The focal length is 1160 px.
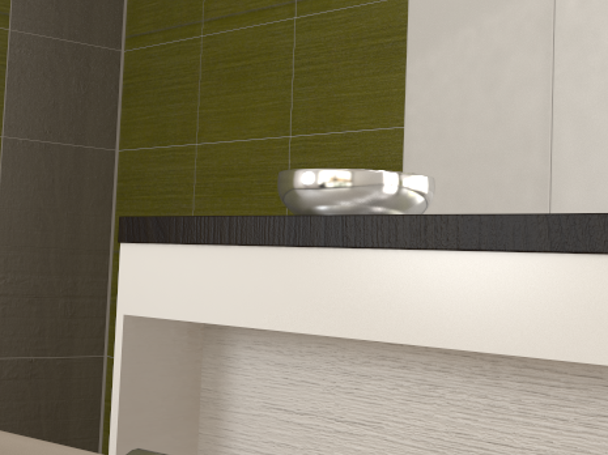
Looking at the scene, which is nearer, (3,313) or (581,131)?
(581,131)

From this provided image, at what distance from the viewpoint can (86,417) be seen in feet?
15.2

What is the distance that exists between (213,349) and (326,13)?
1776 mm

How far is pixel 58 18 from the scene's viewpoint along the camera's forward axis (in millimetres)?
4534

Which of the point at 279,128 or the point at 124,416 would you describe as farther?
the point at 279,128

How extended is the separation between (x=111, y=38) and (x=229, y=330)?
261 cm

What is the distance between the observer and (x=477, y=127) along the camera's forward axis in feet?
11.1

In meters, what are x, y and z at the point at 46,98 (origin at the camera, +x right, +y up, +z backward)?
(-1.01, 0.51, -4.50)

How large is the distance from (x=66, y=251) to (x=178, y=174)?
0.57 meters

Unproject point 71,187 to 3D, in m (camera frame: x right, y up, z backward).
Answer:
(-0.93, 0.16, -4.58)

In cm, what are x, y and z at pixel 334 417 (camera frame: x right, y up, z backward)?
(5, -35, -215)

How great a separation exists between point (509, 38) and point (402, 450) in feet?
5.40

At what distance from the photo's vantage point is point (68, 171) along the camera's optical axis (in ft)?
15.0

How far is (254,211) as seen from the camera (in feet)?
13.4

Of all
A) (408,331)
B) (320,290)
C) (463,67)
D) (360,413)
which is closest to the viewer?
(408,331)

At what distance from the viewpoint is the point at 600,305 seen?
1.52 m

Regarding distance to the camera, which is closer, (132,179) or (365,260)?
(365,260)

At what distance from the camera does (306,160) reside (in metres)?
3.91

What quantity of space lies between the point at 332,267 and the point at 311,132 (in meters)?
2.05

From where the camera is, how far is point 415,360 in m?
2.02

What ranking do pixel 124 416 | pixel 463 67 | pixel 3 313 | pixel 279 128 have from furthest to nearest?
pixel 3 313
pixel 279 128
pixel 463 67
pixel 124 416

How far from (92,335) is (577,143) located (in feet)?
7.50

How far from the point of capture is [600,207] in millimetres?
3085
